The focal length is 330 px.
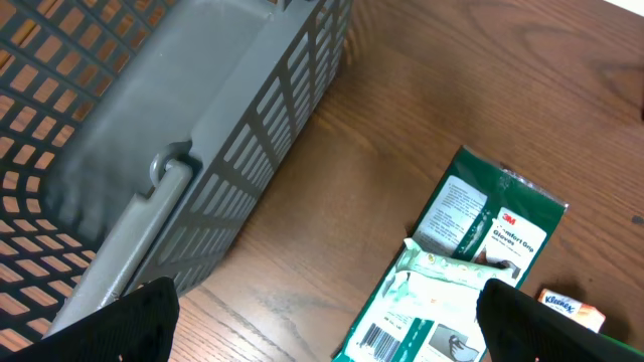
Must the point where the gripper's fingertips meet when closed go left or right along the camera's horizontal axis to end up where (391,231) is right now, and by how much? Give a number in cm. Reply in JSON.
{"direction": "right", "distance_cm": 8.2}

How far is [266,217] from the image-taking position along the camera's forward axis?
0.40 metres

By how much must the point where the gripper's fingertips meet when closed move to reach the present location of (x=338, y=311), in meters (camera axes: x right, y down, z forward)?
(0.017, 0.116, 0.282)

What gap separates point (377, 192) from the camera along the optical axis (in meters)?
0.40

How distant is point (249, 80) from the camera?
14.3 cm

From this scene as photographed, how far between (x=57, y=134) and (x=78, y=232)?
0.383ft

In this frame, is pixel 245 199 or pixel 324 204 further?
pixel 324 204

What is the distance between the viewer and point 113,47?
15.35 inches

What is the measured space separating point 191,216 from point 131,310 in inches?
4.33

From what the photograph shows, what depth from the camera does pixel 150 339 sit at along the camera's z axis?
85 mm

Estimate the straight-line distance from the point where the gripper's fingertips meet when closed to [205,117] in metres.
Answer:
0.09

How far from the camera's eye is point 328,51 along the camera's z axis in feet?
0.95

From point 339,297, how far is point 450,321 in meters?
0.12

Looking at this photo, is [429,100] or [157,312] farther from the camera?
[429,100]

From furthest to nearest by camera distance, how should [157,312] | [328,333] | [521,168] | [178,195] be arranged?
1. [521,168]
2. [328,333]
3. [178,195]
4. [157,312]

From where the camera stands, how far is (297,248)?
15.46 inches

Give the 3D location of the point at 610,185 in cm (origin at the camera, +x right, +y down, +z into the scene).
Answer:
(35.3, 0.5, 39.9)

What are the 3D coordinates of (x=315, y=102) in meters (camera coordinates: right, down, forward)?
(-0.010, -0.087, 0.357)

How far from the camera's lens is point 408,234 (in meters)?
0.39

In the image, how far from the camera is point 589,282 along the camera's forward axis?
0.38m

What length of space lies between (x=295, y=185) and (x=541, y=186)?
0.30 metres

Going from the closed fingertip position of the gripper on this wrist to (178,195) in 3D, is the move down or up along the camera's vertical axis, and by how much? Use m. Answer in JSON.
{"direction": "up", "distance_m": 0.028}

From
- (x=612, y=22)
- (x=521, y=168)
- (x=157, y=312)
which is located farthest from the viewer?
(x=612, y=22)

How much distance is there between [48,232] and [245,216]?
8.65 inches

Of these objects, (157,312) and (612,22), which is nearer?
(157,312)

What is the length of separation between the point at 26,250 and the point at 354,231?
328 millimetres

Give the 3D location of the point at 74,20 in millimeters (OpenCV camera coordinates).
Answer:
(-260, -167, 336)
